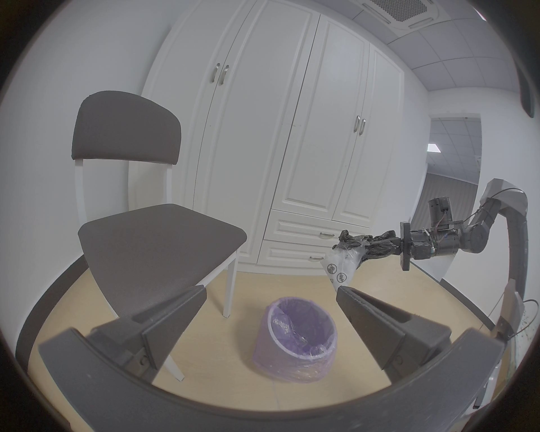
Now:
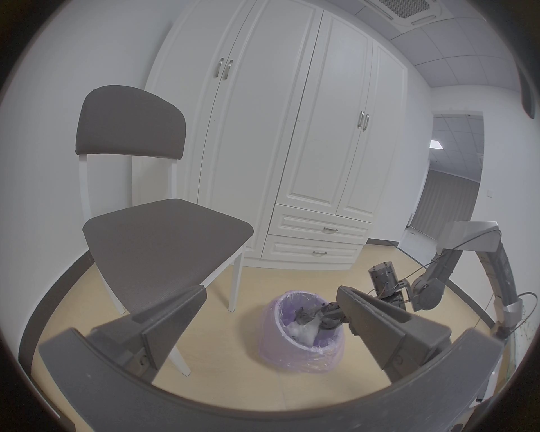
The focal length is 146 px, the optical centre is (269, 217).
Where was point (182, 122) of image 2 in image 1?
[177, 128]
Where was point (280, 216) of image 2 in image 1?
[276, 222]
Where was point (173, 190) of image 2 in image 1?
[169, 195]
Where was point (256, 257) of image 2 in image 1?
[252, 262]
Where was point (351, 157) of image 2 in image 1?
[348, 162]
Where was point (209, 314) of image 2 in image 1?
[203, 319]
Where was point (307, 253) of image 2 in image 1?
[304, 258]
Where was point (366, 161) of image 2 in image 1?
[363, 165]
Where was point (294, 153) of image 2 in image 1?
[289, 159]
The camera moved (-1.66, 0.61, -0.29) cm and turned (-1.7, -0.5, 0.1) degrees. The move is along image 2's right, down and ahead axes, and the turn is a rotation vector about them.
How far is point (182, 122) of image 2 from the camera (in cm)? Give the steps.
In image 1: (177, 128)
Lens distortion: too large to triangulate
Estimated depth ≈ 44.5 cm
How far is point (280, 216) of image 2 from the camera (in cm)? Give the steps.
In image 1: (276, 222)
Lens distortion: small
With the camera's turn undone = (276, 222) rotated by (1.7, 0.5, -0.1) degrees = (277, 218)
Disparity in x = 277 - 280 = -3 px, too small to triangulate
Estimated depth ≈ 80.9 cm
